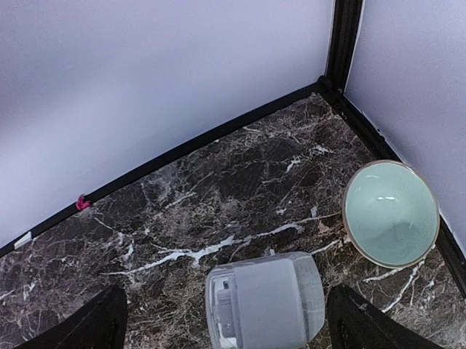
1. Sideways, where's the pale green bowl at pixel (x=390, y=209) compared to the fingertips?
The horizontal offset in the image from the tool tip to the pale green bowl is 19.4 cm to the right.
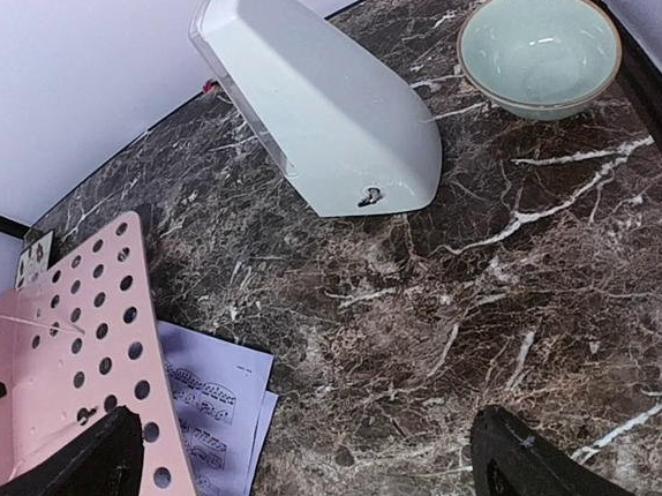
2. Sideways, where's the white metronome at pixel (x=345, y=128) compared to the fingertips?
The horizontal offset in the image from the tool tip to the white metronome is 2.2 cm to the right.
